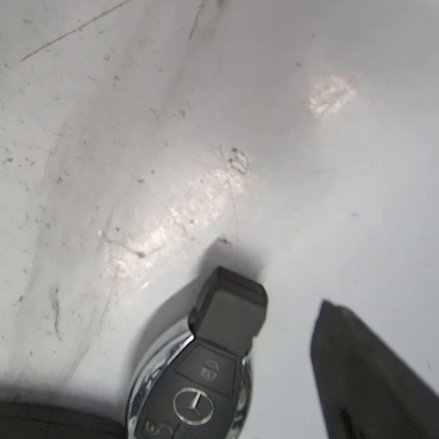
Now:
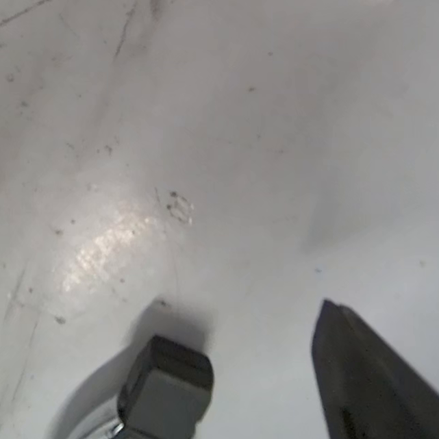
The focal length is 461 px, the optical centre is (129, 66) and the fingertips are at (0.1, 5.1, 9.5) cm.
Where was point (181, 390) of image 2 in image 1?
[241, 307]
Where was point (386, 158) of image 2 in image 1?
[409, 121]
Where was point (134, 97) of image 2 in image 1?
[203, 71]
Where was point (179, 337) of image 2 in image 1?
[238, 269]
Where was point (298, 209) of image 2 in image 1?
[337, 163]
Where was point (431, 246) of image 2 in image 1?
out of view
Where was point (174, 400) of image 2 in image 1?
[236, 316]
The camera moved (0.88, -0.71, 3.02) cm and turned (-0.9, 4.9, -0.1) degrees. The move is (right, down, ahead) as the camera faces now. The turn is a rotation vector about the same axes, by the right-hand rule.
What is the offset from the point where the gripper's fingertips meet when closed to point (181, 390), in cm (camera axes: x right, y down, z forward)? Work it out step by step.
In image 1: (241, 307)
Lens distortion: small
Without the rotation = (241, 307) rotated by (0.9, -4.9, 0.1) degrees = (199, 294)
Shift in y = 294 - 390 = -96 px
Pixels from centre = 294 - 66 = 228 px
Depth = (focal length * move down - pixels from centre * move ahead) / shift = (461 * (-0.71) - 228 * 3.02) / (-96) = (-327.31 - 688.56) / (-96) = -1015.87 / (-96) = 10.6 cm
Right of the camera ≈ 1.2 cm
Down from the camera ≈ 7.0 cm
From the fingertips = (right, down, depth) - fingertips = (1.2, 7.0, 10.6) - (0.1, 5.1, 9.5) = (1.1, 1.9, 1.1) cm
Is that point where the fingertips would close? no
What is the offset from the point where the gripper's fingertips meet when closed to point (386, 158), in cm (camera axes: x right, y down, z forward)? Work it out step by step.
In image 1: (409, 121)
Lens distortion: small
Without the rotation = (409, 121) rotated by (0.9, -4.9, 0.1) degrees = (357, 112)
Shift in y = 112 - 158 = -46 px
Pixels from centre = 112 - 66 = 46 px
Depth = (focal length * move down - pixels from centre * move ahead) / shift = (461 * (-0.71) - 46 * 3.02) / (-46) = (-327.31 - 138.92) / (-46) = -466.23 / (-46) = 10.1 cm
Right of the camera = (x - centre x) * depth / focal length = (386 - 129) * 10.1 / 461 = 5.6 cm
Down from the camera = (y - centre y) * depth / focal length = (158 - 66) * 10.1 / 461 = 2.0 cm
From the fingertips = (right, down, depth) - fingertips = (5.6, 2.0, 10.1) - (0.1, 5.1, 9.5) = (5.5, -3.1, 0.6) cm
Is that point where the fingertips would close? no
